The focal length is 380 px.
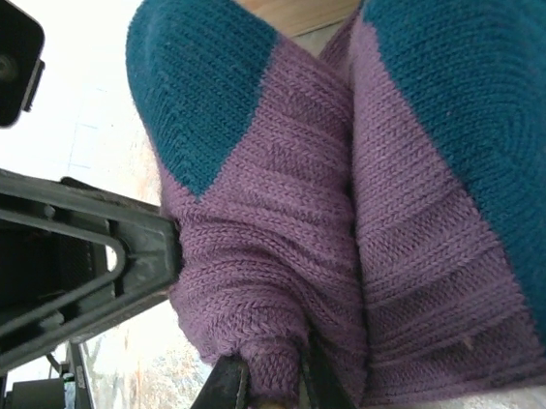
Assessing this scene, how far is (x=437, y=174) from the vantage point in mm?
77

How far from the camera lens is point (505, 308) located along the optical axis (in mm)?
70

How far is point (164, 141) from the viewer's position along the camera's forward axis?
87 millimetres

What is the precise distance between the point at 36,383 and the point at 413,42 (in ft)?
1.577

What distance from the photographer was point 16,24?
0.451 ft

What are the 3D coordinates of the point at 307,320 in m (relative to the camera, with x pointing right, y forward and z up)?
(0.008, 0.088, -0.027)

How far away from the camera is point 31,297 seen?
0.446 feet

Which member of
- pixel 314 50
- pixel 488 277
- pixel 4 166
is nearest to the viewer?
pixel 488 277

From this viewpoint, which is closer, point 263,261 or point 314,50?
point 263,261

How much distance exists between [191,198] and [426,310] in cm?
5.7

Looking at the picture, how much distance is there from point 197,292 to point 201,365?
10.2 centimetres

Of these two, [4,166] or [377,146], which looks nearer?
[377,146]

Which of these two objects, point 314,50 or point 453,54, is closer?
point 453,54

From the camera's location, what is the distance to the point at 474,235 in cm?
7.4

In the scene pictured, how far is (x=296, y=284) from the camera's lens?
0.087 meters

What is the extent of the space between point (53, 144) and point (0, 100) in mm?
548

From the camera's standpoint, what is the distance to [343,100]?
0.291ft

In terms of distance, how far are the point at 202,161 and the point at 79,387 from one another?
0.409 m

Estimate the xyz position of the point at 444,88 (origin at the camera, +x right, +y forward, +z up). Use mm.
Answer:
(33, 74, 22)

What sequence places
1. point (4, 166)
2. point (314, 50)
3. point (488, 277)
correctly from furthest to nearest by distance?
1. point (4, 166)
2. point (314, 50)
3. point (488, 277)

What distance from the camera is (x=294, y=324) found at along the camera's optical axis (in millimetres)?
81

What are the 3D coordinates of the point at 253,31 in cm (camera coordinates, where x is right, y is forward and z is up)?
(-0.4, 8.0, 3.6)

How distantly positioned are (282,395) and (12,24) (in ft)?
0.508
